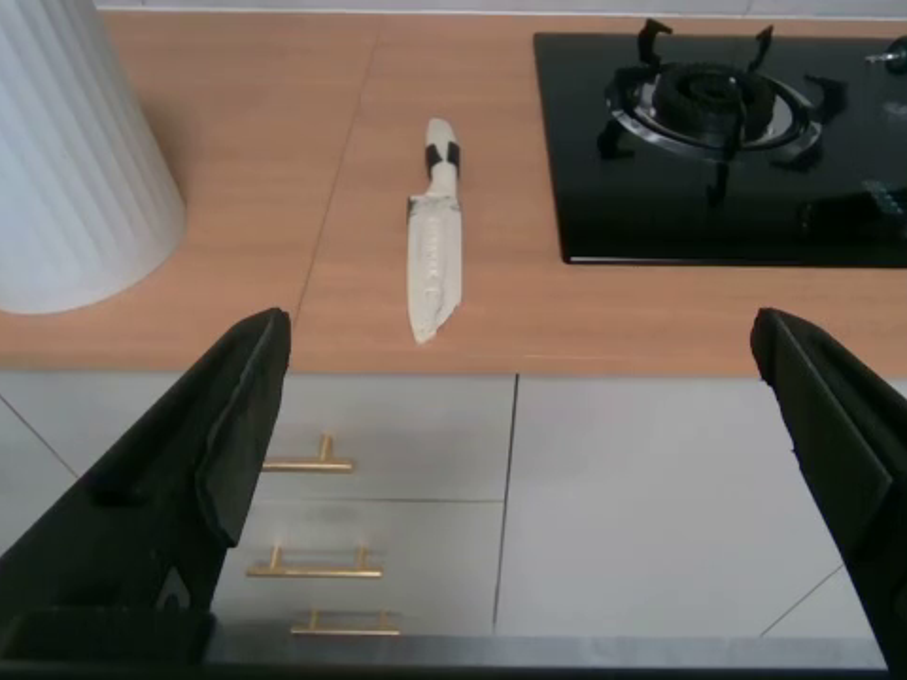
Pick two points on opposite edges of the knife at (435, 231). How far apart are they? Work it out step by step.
True size ~ 4.3 cm
Edges: (409, 231), (462, 231)
Size in the image = 462 - 409 = 53 px
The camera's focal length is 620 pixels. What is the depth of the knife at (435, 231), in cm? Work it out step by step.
Depth = focal length * true size / size in the image = 620 * 4.3 / 53 = 50.3 cm
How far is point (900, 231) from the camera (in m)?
0.529
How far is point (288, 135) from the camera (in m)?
0.607
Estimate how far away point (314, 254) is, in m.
0.493
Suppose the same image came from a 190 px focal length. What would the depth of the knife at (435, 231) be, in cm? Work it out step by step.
Depth = focal length * true size / size in the image = 190 * 4.3 / 53 = 15.4 cm
